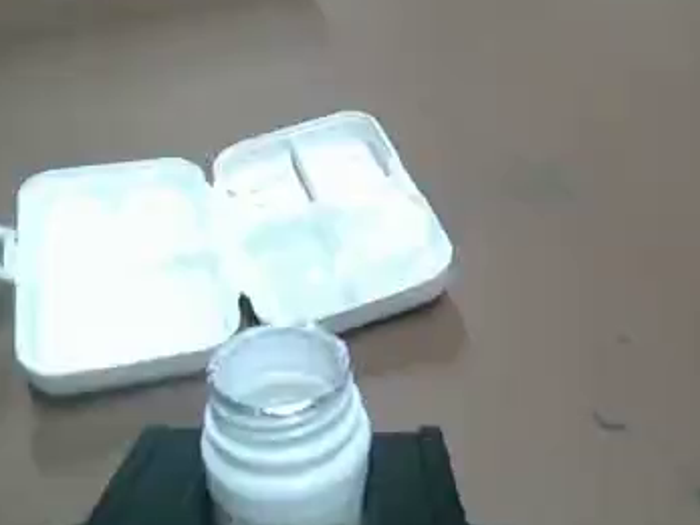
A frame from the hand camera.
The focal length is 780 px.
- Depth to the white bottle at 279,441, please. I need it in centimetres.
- Approx. 12.5 cm.
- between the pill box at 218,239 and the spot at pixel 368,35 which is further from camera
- The spot at pixel 368,35.
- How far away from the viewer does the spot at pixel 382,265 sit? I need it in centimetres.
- Approx. 28.3 cm.
